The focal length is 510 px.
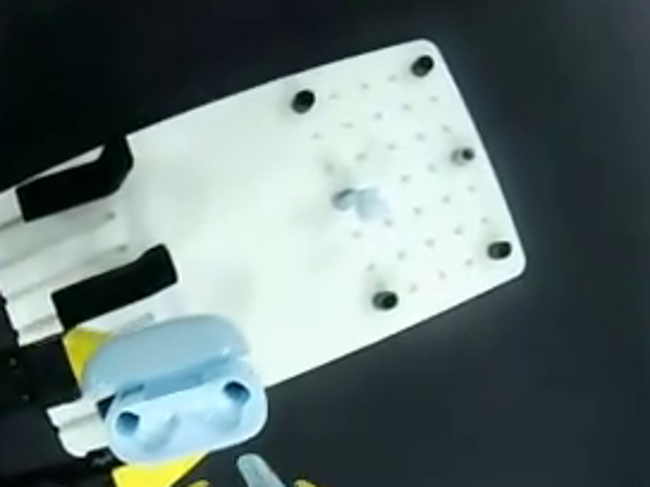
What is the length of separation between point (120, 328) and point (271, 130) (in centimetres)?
13.8

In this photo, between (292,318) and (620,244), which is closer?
(292,318)

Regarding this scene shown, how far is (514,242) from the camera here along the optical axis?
12.02 inches

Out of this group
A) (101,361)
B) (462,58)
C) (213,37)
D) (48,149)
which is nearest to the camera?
(101,361)

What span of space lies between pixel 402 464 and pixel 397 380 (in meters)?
0.053

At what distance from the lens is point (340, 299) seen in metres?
0.279

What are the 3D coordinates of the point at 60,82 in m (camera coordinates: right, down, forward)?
(-0.154, -0.102, 0.265)

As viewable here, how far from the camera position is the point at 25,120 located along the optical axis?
0.848ft

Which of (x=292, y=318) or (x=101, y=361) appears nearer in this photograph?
(x=101, y=361)

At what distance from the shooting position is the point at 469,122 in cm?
30.6

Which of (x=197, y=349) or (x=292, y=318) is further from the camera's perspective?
(x=292, y=318)

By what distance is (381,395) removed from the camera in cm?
28.3

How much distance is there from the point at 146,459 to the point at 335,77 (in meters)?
0.237

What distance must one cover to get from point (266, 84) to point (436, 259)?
0.462 ft

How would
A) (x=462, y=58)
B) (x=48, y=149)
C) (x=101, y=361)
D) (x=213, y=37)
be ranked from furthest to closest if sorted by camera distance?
(x=462, y=58)
(x=213, y=37)
(x=48, y=149)
(x=101, y=361)

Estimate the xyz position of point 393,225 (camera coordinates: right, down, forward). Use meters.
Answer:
(0.039, -0.011, 0.289)

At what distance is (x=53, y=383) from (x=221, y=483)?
15.4 centimetres

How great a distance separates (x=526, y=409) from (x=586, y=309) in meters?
0.081

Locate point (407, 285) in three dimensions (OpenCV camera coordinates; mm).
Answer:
(47, 23, 288)

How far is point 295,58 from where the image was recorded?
29.2 cm

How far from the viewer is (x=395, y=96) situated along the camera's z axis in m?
0.298

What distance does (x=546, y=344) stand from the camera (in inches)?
12.08

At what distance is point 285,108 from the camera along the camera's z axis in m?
0.284
